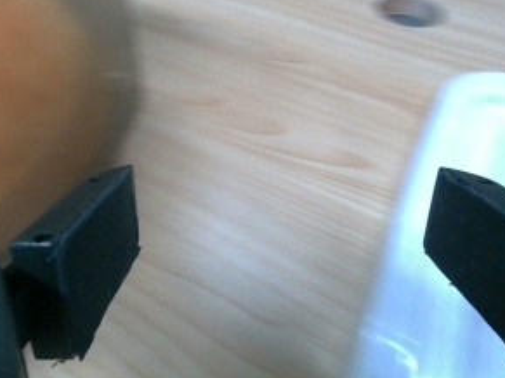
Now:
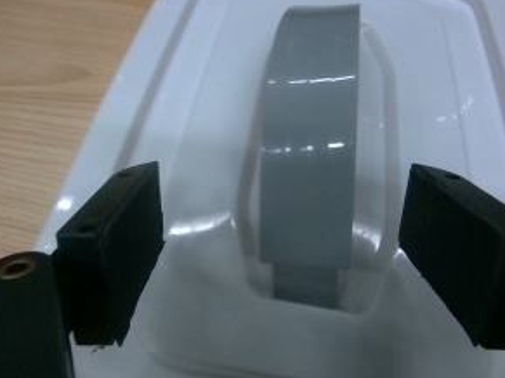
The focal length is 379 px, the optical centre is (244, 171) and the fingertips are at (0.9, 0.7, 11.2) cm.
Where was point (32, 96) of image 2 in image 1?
[322, 173]
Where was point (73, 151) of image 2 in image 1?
[374, 240]
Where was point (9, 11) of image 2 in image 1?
[291, 88]
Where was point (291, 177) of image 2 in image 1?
out of view
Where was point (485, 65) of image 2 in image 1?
out of view
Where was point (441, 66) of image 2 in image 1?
out of view
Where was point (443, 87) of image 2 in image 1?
out of view
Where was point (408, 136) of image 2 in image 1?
out of view
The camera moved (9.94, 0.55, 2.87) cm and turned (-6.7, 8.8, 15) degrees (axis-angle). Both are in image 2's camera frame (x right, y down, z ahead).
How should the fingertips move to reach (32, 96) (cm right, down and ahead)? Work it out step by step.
In image 1: (322, 173)
Lens distortion: small
With the camera's turn undone = (322, 173) rotated by (6.7, -8.8, -15) degrees = (256, 117)
Parallax in x = 256 - 32 = 224 px
Pixels from centre = 256 - 244 = 12 px
Depth = (focal length × move right - pixels from centre × move ahead) / parallax = (379 × 9.94 - 12 × 2.87) / 224 = (3767.26 - 34.44) / 224 = 3732.82 / 224 = 16.7 cm
Right of the camera = (x - centre x) × depth / focal length = (32 - 244) × 16.7 / 379 = -9.3 cm
Down from the camera = (y - centre y) × depth / focal length = (96 - 171) × 16.7 / 379 = -3.3 cm
Offset = (right, down, depth) - fingertips = (-9.3, -3.3, 16.7) - (0.9, 0.7, 11.2) = (-10.2, -4.0, 5.5) cm
Between the fingers? no
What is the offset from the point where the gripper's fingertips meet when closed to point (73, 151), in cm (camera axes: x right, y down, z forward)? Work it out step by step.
In image 1: (374, 240)
Lens distortion: small
With the camera's turn undone = (374, 240) rotated by (6.7, -8.8, -15) degrees = (318, 167)
Parallax in x = 318 - 73 = 245 px
Pixels from centre = 318 - 244 = 74 px
Depth = (focal length × move right - pixels from centre × move ahead) / parallax = (379 × 9.94 - 74 × 2.87) / 245 = (3767.26 - 212.38) / 245 = 3554.88 / 245 = 14.5 cm
Right of the camera = (x - centre x) × depth / focal length = (73 - 244) × 14.5 / 379 = -6.5 cm
Down from the camera = (y - centre y) × depth / focal length = (151 - 171) × 14.5 / 379 = -0.8 cm
Offset = (right, down, depth) - fingertips = (-6.5, -0.8, 14.5) - (0.9, 0.7, 11.2) = (-7.4, -1.5, 3.3) cm
Between the fingers? no
